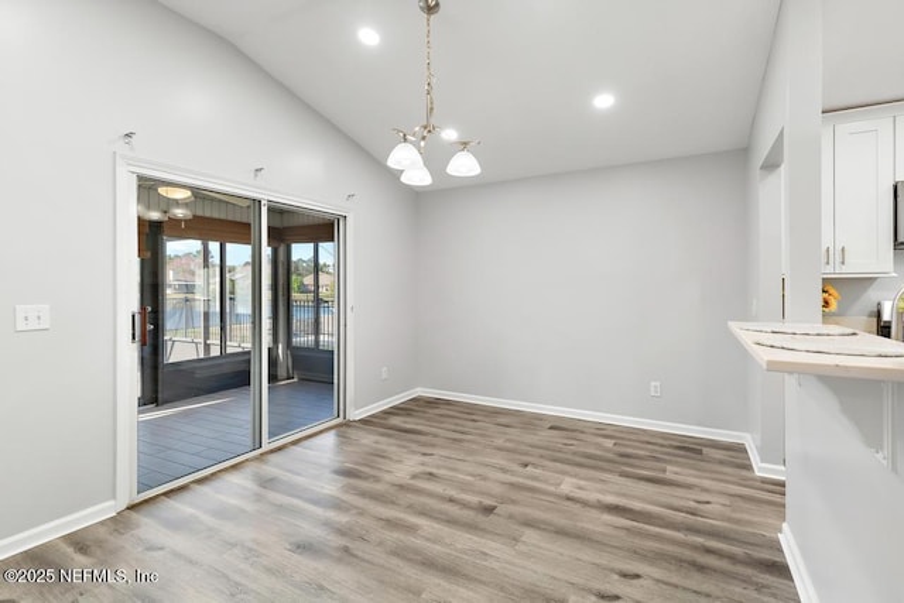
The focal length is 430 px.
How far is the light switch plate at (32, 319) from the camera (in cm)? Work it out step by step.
Edge pixels: (14, 318), (51, 318)
Actual size ~ 19.2 cm
Apparent size = 51 - 14 = 37 px
Depth = focal length * actual size / apparent size = 430 * 19.2 / 37 = 223.1 cm
